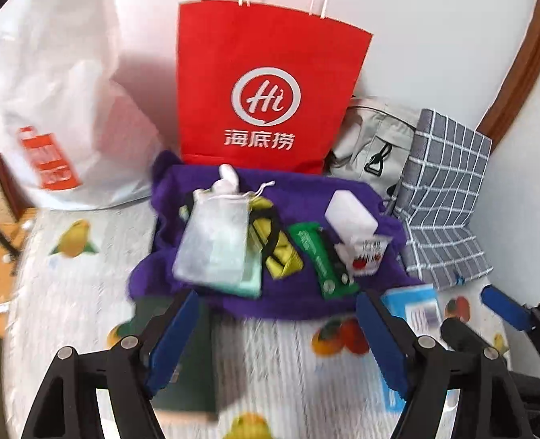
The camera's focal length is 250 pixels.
the surface at (202,46) distance from viewpoint = 22.1 cm
nearer item, the surface at (189,107) vs the surface at (266,48) = the surface at (266,48)
the surface at (243,360) distance to camera = 24.4 cm
greater camera distance (the surface at (248,266), the surface at (355,89)) = the surface at (355,89)
depth reading for the surface at (389,202) = 40.4 cm
